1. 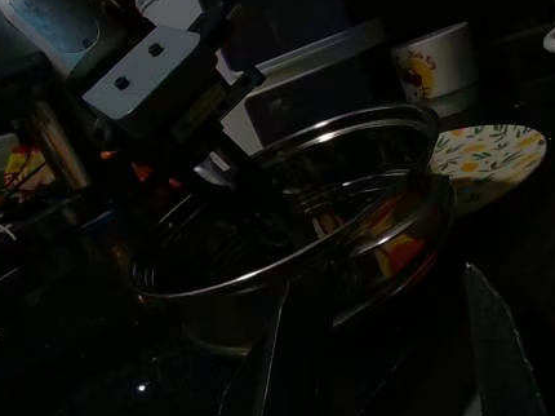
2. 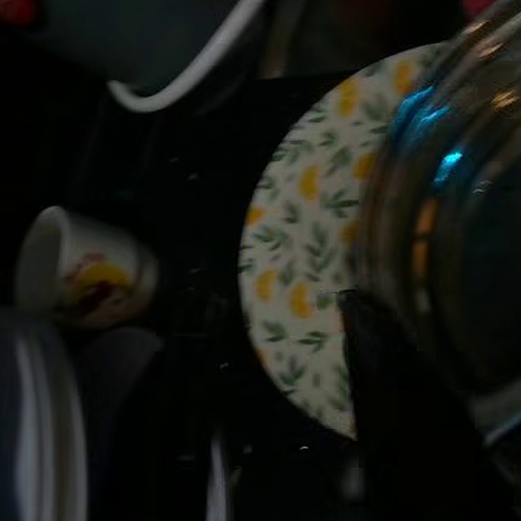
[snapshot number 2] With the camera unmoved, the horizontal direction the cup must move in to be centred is right.
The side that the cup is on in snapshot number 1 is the right.
